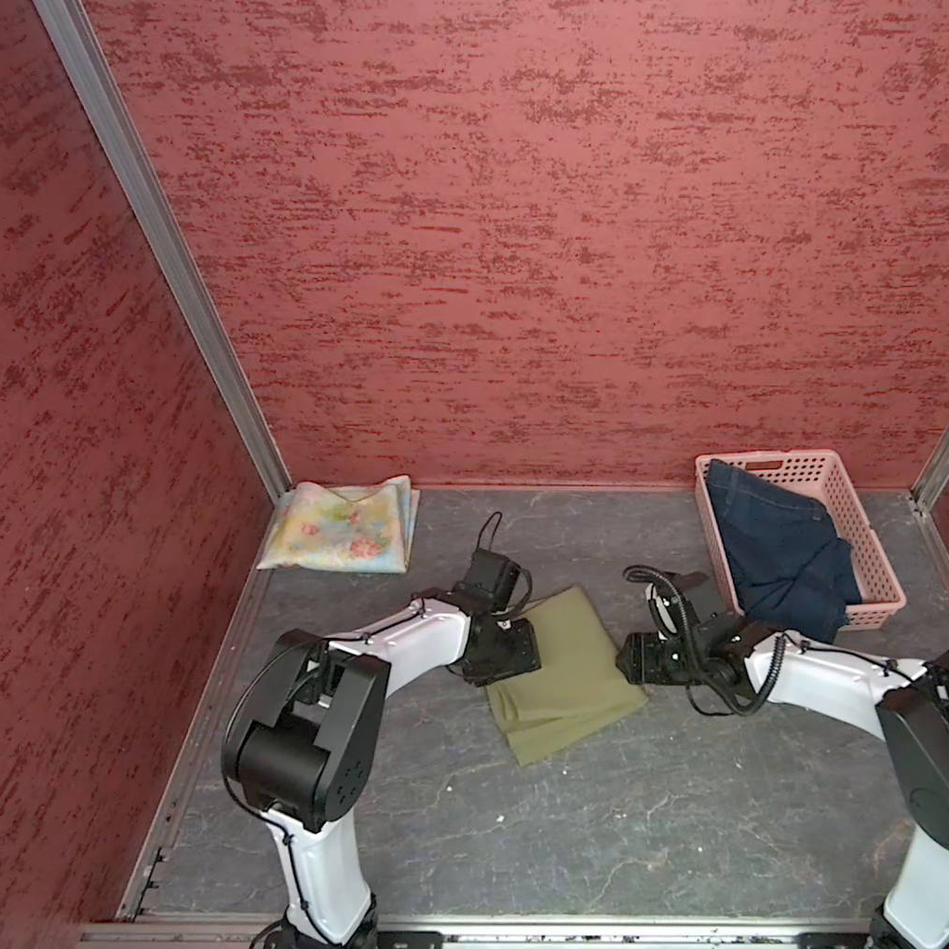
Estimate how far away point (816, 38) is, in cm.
73.8
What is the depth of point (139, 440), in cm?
88.0
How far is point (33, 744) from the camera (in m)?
0.70
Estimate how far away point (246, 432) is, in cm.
114.7
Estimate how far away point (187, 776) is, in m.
0.93
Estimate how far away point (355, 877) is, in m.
0.64
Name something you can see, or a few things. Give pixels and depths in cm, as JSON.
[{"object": "blue denim skirt", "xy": [788, 549], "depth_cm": 109.6}, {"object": "floral pastel skirt", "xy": [316, 526], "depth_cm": 114.0}, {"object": "pink plastic basket", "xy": [881, 593], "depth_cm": 104.2}]
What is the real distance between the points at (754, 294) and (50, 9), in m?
0.87
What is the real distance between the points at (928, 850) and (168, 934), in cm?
82.5
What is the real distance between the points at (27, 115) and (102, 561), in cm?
47.2
